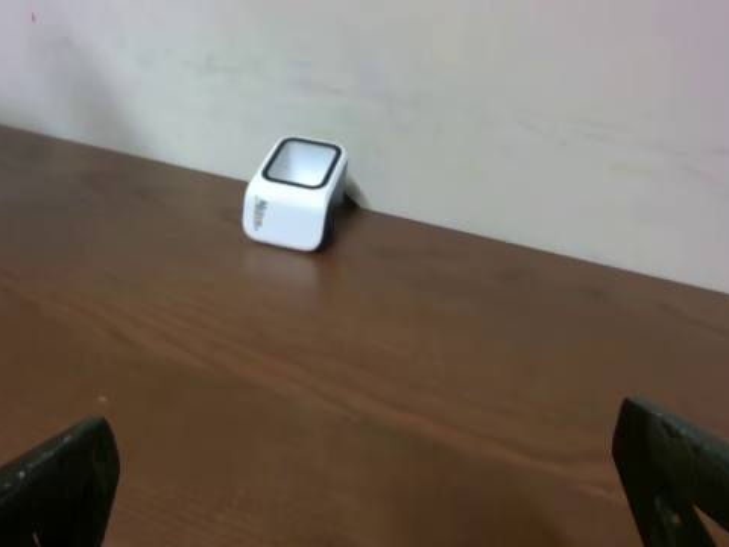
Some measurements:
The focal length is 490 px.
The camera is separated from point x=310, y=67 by 0.585 meters.
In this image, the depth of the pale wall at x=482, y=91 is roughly 0.539 meters.
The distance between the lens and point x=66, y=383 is 0.322 meters.
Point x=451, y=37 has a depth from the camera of 0.524 meters.
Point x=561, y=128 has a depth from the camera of 0.533 meters.
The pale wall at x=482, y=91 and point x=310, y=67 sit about 0.204 meters from each other.
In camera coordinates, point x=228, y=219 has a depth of 0.564 meters.
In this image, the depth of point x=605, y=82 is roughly 0.502 meters.
